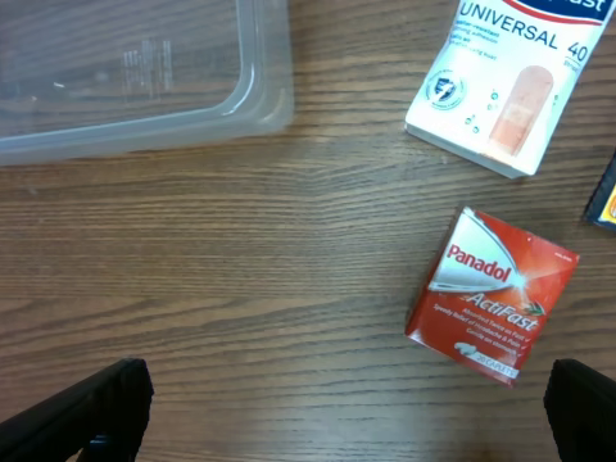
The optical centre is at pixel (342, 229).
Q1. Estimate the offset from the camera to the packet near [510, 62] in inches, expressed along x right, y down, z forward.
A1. 3.5, -3.5, 8.7

